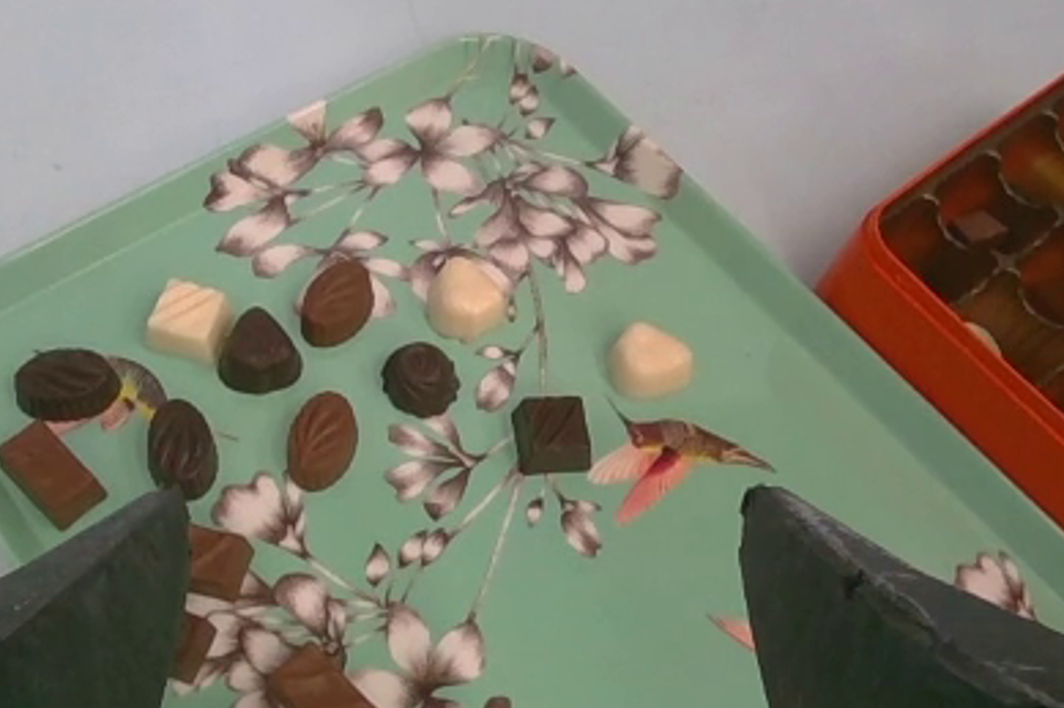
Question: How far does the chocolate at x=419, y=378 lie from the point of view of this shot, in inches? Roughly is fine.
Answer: The camera is 16 inches from the chocolate at x=419, y=378.

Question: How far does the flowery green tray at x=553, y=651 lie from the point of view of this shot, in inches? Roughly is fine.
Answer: The camera is 14 inches from the flowery green tray at x=553, y=651.

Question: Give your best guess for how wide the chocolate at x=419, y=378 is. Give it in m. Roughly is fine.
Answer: The chocolate at x=419, y=378: about 0.03 metres.

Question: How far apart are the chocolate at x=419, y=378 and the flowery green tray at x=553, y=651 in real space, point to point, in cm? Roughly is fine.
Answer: I get 11 centimetres.

